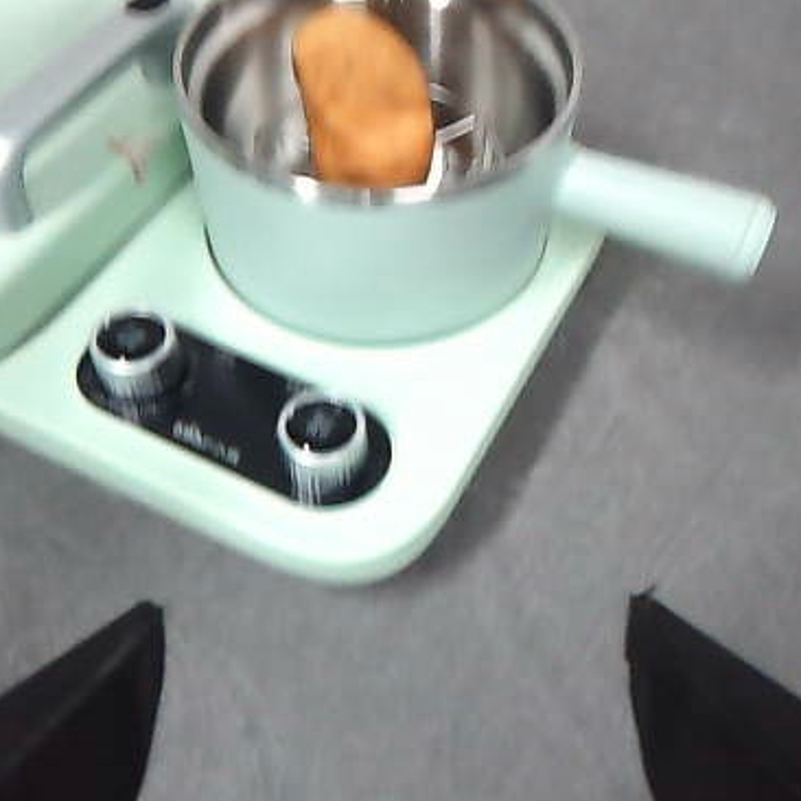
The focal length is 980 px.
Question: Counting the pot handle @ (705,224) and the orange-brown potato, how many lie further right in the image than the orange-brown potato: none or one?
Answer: one

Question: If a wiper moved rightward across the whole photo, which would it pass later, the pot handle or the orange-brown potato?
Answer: the pot handle

